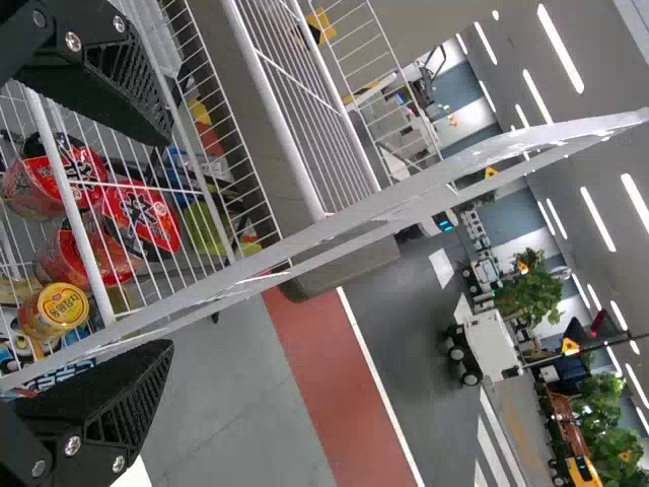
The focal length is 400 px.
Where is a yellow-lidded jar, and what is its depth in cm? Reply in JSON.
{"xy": [55, 309], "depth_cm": 60.3}
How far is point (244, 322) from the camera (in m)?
1.738
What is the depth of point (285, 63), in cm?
44.4
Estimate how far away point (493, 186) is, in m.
0.524
